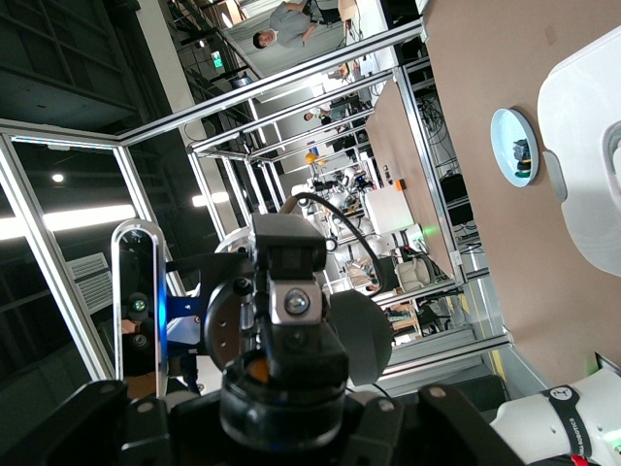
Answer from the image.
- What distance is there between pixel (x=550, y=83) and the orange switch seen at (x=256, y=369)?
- 44.2 cm
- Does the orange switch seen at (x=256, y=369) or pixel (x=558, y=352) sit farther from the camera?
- pixel (x=558, y=352)
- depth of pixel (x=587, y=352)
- 83.9 cm
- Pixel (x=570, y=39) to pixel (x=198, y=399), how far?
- 72.5 cm
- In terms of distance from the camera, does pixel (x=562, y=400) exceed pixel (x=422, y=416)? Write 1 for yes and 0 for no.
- 1
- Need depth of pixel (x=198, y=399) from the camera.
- 11.6 cm
